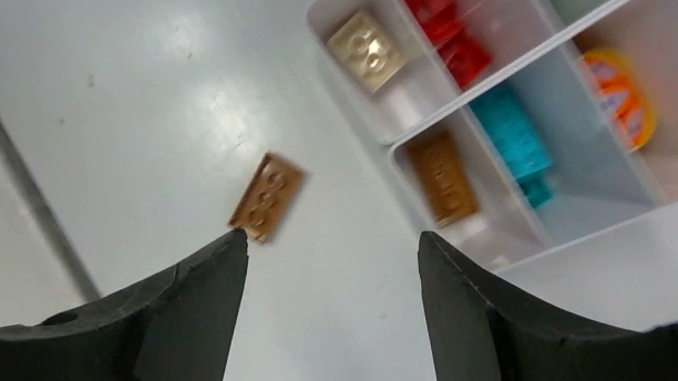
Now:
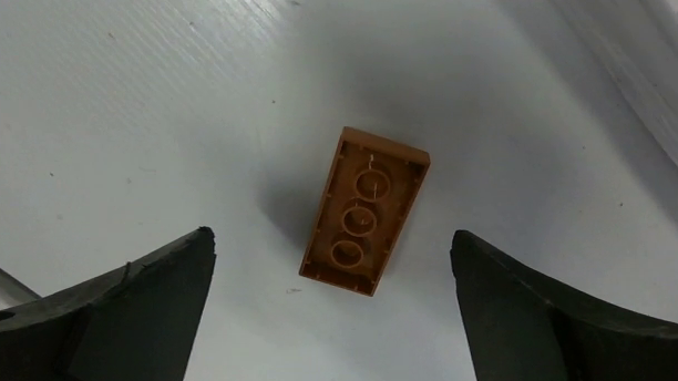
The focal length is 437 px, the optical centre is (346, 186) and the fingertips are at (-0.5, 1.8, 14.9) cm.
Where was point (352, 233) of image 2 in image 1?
[261, 204]
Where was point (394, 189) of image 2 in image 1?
[287, 185]
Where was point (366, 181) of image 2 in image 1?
[273, 177]
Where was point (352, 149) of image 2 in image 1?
[270, 160]
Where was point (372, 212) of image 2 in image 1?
[273, 194]
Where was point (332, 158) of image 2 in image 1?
[259, 163]
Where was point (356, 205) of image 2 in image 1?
[266, 189]
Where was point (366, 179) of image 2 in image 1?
[273, 176]
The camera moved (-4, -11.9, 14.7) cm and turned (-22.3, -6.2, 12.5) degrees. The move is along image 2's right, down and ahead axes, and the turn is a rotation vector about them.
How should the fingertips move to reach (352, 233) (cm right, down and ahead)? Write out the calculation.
Match in image 1: (261, 204)
Lens distortion: small
With the camera's turn undone = (261, 204) rotated by (22.3, 6.2, -12.5) degrees = (293, 44)
Disparity in y = 44 - 233 = -189 px
Pixels from centre = 44 - 186 = -142 px
Depth = (focal length * move down - pixels from centre * move ahead) / disparity = (437 * (-11.9) - (-142) * 14.7) / (-189) = (-5200.3 - (-2087.4)) / (-189) = -3112.9 / (-189) = 16.5 cm
Right of the camera = (x - centre x) * depth / focal length = (352 - 346) * 16.5 / 437 = 0.2 cm
Down from the camera = (y - centre y) * depth / focal length = (233 - 186) * 16.5 / 437 = 1.8 cm
Offset = (right, down, depth) - fingertips = (0.2, 1.8, 16.5) - (-0.5, 1.8, 14.9) = (0.7, 0.0, 1.6) cm
Is that point where the fingertips would close? maybe
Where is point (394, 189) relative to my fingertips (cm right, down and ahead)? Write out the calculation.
Match in image 1: (287, 185)
Lens distortion: small
With the camera's turn undone = (287, 185) rotated by (22.3, 6.2, -12.5) degrees = (314, 17)
Disparity in y = 17 - 189 = -172 px
Pixels from centre = 17 - 186 = -169 px
Depth = (focal length * move down - pixels from centre * move ahead) / disparity = (437 * (-11.9) - (-169) * 14.7) / (-172) = (-5200.3 - (-2484.3)) / (-172) = -2716 / (-172) = 15.8 cm
Right of the camera = (x - centre x) * depth / focal length = (394 - 346) * 15.8 / 437 = 1.7 cm
Down from the camera = (y - centre y) * depth / focal length = (189 - 186) * 15.8 / 437 = 0.1 cm
Offset = (right, down, depth) - fingertips = (1.7, 0.1, 15.8) - (-0.5, 1.8, 14.9) = (2.2, -1.7, 0.9) cm
Is that point where the fingertips would close? no
